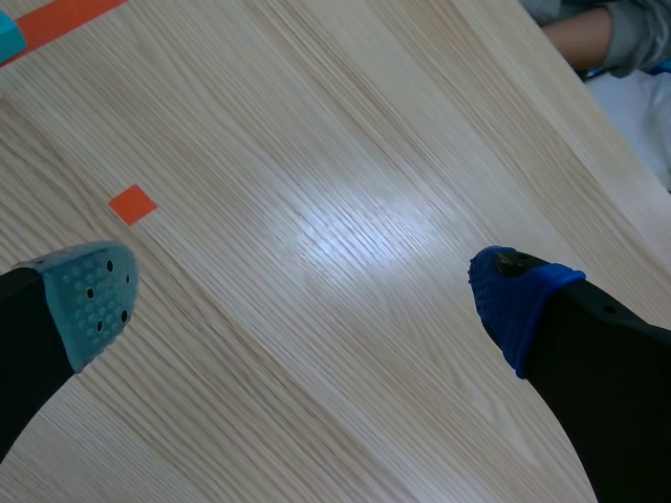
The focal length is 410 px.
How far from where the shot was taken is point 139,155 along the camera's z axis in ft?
0.83

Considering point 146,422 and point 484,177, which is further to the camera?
point 484,177

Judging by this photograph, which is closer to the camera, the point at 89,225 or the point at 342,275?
the point at 89,225

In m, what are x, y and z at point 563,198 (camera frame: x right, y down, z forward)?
(0.204, -0.047, 0.375)

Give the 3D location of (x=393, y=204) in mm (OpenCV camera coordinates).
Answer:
(39, -34, 311)

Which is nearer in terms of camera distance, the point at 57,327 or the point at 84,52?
the point at 57,327

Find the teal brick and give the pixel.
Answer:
(7, 37)

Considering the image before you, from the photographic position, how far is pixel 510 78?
375mm

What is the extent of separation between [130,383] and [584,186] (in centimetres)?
40.9

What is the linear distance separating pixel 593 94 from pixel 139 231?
1.72 meters

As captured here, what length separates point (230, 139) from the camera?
275 millimetres

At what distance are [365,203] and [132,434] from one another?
20.7cm

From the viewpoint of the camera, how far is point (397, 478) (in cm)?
27.9

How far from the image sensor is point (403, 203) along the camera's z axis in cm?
31.4

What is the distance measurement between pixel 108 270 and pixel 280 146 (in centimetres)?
20.5

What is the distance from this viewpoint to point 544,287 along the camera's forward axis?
3.39 inches

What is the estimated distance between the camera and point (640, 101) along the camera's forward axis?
1.57 m

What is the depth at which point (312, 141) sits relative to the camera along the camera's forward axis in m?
0.30
